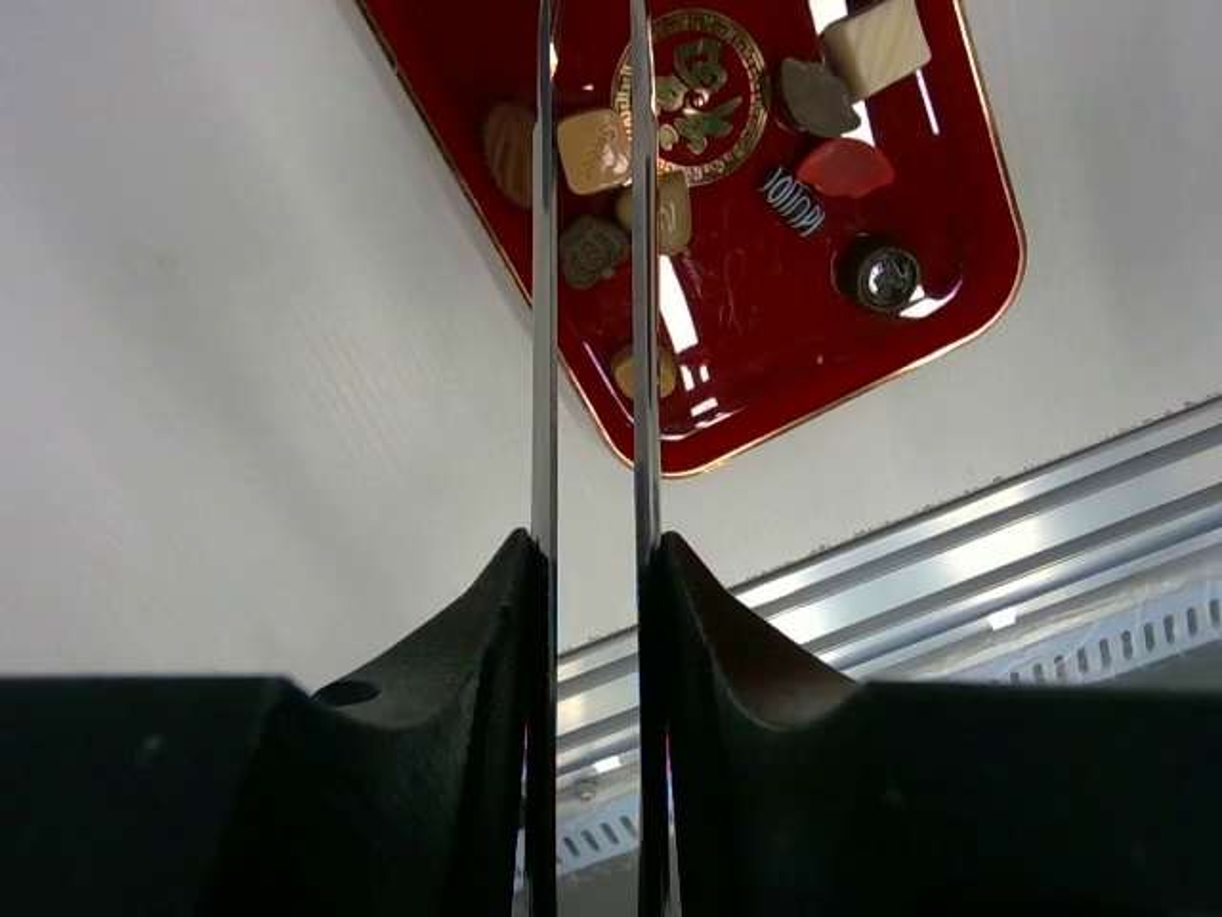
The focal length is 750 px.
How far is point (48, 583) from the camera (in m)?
0.317
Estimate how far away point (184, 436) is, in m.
0.295
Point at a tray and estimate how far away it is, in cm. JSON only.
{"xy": [770, 344], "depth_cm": 29.2}
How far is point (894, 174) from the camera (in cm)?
26.9
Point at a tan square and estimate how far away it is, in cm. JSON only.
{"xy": [592, 138], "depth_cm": 24.8}
